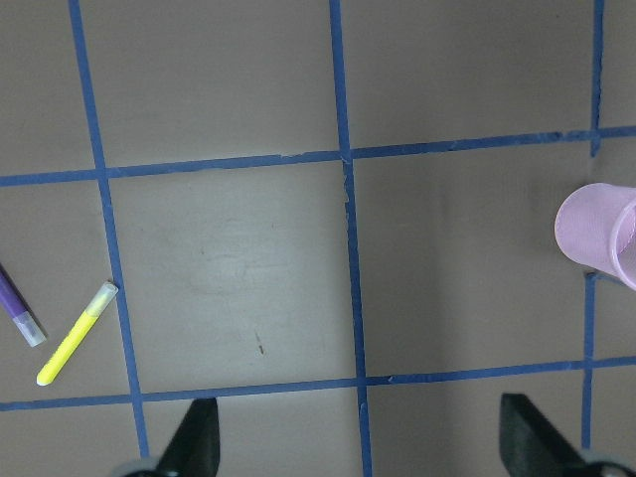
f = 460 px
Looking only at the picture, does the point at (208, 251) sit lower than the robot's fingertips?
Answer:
No
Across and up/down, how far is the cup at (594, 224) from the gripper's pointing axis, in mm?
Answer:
Right by 220 millimeters, then up by 45 millimeters
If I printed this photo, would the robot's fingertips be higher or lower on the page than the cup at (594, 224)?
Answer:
Lower
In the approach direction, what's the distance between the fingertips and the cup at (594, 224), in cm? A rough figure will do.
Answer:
Approx. 24 centimeters
